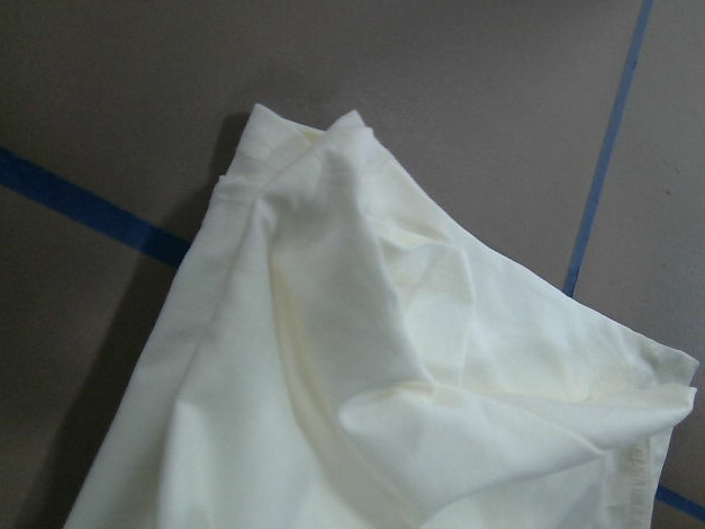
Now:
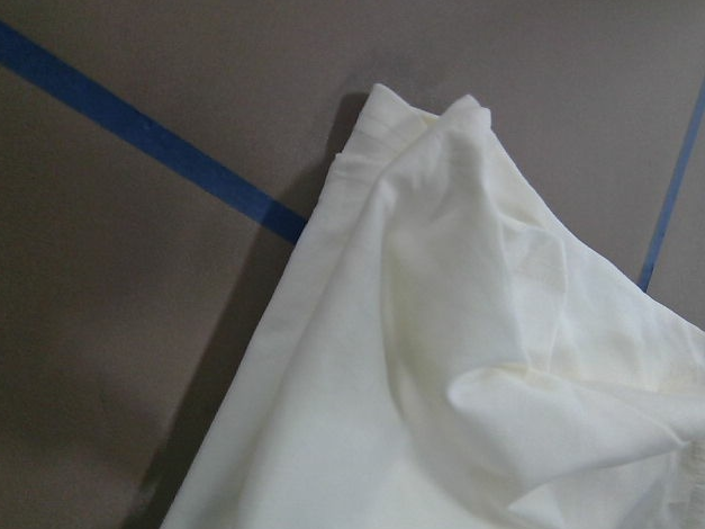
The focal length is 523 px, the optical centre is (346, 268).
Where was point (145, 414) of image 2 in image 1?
[18, 453]
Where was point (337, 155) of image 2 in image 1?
[221, 178]
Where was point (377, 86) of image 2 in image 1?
[257, 106]
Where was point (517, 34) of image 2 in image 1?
[418, 46]
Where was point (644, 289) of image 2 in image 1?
[570, 294]
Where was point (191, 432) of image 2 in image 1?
[71, 468]
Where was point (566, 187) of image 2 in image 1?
[478, 196]
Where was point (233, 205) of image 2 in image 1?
[108, 234]
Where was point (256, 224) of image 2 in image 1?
[136, 252]
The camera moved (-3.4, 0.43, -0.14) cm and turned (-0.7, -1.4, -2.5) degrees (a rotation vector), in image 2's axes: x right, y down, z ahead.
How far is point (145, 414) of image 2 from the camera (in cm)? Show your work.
In image 1: (18, 453)
Lens distortion: small
Corrected for the turn = (18, 453) rotated by (0.7, 1.4, 2.5) degrees = (29, 429)
Shift in x = 29 − 145 = -116 px
Pixels from centre = 29 − 346 = -317 px
Depth = (focal length × move right − pixels from centre × move ahead) / shift = (523 × (-3.4) − (-317) × (-0.14)) / (-116) = (-1778.2 − 44.38) / (-116) = -1822.58 / (-116) = 15.7 cm
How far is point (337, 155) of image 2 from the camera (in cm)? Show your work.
In image 1: (221, 178)
Lens distortion: small
Corrected for the turn = (221, 178) rotated by (0.7, 1.4, 2.5) degrees = (238, 167)
Shift in x = 238 − 337 = -99 px
Pixels from centre = 238 − 346 = -108 px
Depth = (focal length × move right − pixels from centre × move ahead) / shift = (523 × (-3.4) − (-108) × (-0.14)) / (-99) = (-1778.2 − 15.12) / (-99) = -1793.32 / (-99) = 18.1 cm
